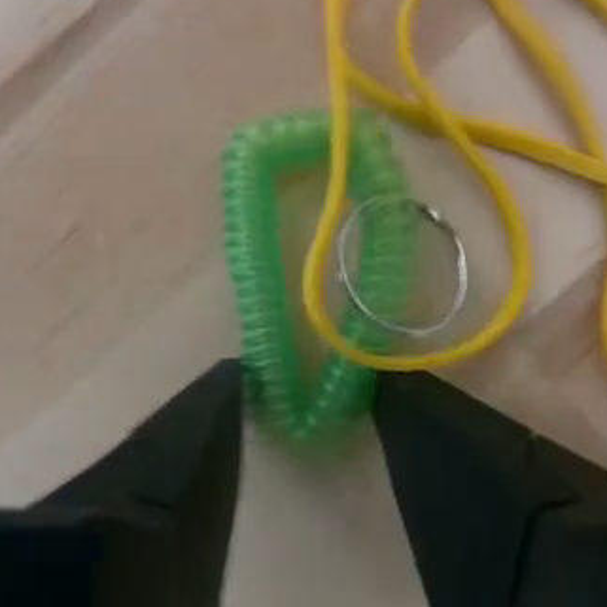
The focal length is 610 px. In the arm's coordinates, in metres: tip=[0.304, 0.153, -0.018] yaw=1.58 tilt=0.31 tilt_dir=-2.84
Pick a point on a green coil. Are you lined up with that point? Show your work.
Green coil: pixel (303, 409)
Spot straight below the gripper: (317, 379)
Error right in the image ~ -0.003 m
Error up in the image ~ -0.004 m
Image right, in the arm's axes = (cos(yaw), sin(yaw)) = (cos(1.58), sin(1.58)) = (-0.009, 1.000)
Image up, in the arm's axes = (-sin(yaw), cos(yaw)) = (-1.000, -0.009)
Move = error right * image right + error up * image up = -0.003 * (-0.009, 1.000) + (-0.004) * (-1.000, -0.009) = (0.004, -0.003) m
New position = tip + move = (0.304, 0.153) + (0.004, -0.003) = (0.308, 0.150) m
Distance to move = sqrt(0.004**2 + (-0.003)**2) = 0.005 m
Lined up (within 0.02 m)? 0.005 < 0.02, so yes
